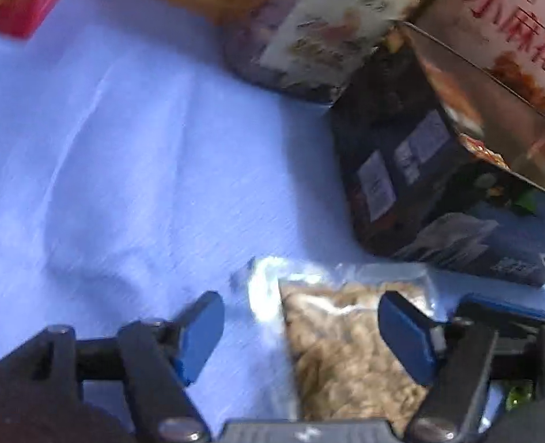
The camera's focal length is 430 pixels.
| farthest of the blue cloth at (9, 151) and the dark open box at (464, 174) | The dark open box |
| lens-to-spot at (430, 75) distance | 20.0 cm |
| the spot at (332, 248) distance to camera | 21.1 cm |
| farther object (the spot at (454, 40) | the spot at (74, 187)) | The spot at (454, 40) |
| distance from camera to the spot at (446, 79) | 21.4 cm |
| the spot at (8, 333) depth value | 11.7 cm |
